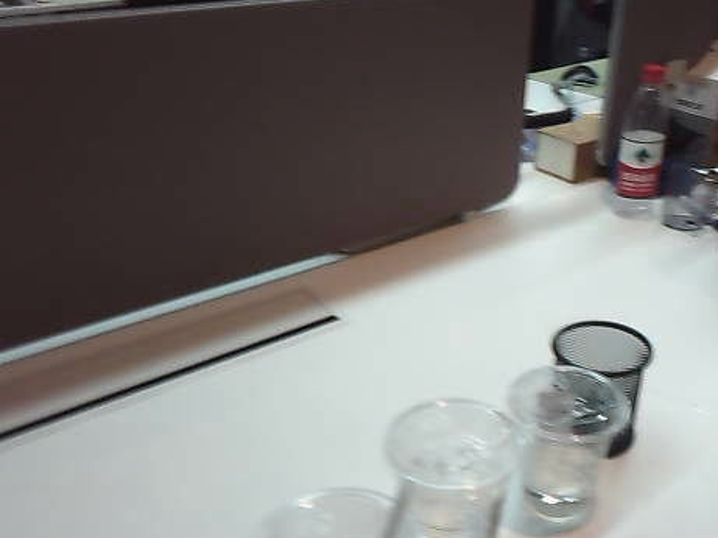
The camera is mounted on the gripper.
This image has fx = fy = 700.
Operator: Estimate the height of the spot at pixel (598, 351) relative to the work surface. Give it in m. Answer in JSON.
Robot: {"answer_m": 0.082}
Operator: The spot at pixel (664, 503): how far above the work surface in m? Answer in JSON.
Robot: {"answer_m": 0.000}
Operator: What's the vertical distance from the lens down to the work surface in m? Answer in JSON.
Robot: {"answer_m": 0.449}
